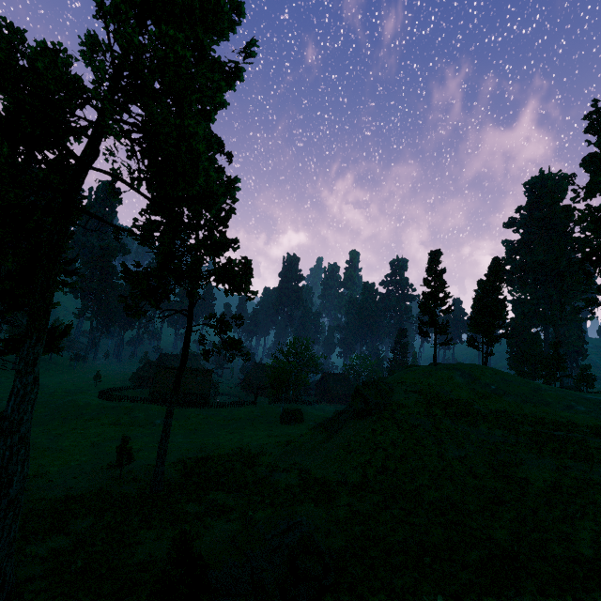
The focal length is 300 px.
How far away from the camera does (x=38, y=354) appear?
45.8 ft

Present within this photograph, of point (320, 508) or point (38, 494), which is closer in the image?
point (320, 508)

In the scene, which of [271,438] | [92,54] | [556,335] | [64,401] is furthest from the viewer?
[556,335]

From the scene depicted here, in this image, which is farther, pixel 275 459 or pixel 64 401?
pixel 64 401

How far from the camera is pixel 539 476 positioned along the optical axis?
18.4m

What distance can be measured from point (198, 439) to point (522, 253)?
86.9 m

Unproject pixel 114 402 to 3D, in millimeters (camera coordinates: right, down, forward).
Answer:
(-33303, 18203, 53688)

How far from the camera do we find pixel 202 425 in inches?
1930

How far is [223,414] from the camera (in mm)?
55656

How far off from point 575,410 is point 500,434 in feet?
48.7

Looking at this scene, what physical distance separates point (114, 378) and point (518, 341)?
347 feet

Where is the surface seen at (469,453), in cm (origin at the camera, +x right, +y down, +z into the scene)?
(1192, 1079, 2125)

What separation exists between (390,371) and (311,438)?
19.6 m

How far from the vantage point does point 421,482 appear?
757 inches

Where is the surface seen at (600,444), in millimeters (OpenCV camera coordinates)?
(20359, 9781, 20391)

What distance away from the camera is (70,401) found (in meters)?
50.5

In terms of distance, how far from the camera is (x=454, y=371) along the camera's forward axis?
38781mm

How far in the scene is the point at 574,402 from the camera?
32.6 meters

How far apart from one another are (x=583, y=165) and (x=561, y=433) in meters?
41.8

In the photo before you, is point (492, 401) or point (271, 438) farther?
point (271, 438)

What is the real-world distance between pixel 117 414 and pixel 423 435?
45.8 m

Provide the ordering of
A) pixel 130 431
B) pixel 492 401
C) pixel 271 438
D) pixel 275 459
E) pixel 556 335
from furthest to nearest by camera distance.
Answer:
pixel 556 335 > pixel 130 431 > pixel 271 438 > pixel 492 401 > pixel 275 459

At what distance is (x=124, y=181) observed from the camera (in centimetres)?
1767
